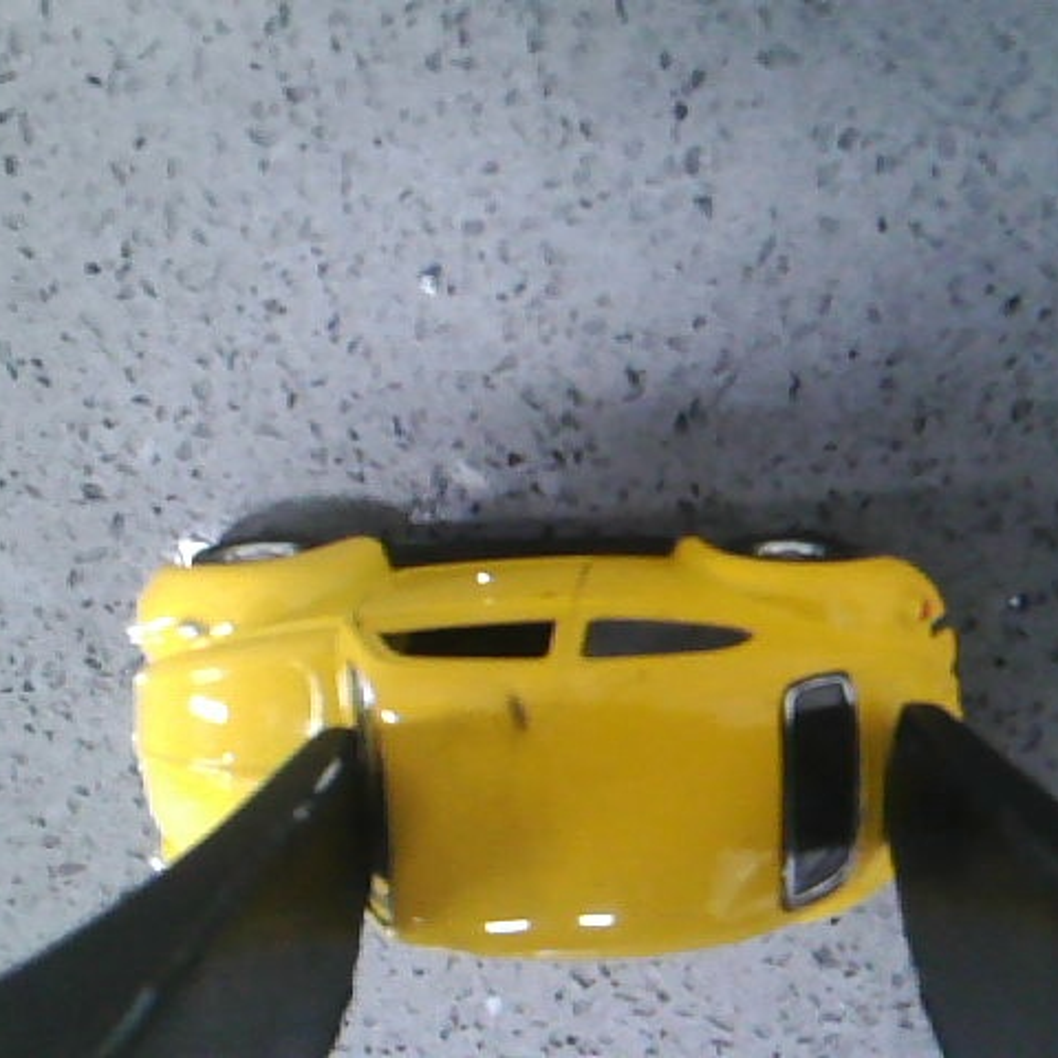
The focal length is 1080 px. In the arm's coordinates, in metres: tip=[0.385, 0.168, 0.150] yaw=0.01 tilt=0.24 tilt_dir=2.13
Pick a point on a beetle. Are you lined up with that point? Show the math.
Beetle: pixel (549, 750)
Where the gripper would land: (649, 801)
Gap right in the image ≈ -0.010 m
Gap up in the image ≈ 0.008 m
Image right, in the arm's axes = (cos(yaw), sin(yaw)) = (cos(0.01), sin(0.01)) = (1.000, 0.010)
Image up, in the arm's axes = (-sin(yaw), cos(yaw)) = (-0.010, 1.000)
Move = gap right × image right + gap up × image up = -0.010 × (1.000, 0.010) + 0.008 × (-0.010, 1.000) = (-0.010, 0.008) m
Goal = tip + move = (0.385, 0.168) + (-0.010, 0.008) = (0.375, 0.176) m
Distance to move = √((-0.010)² + 0.008²) = 0.013 m
Lined up (within 0.02 m)? 0.013 < 0.02, so yes
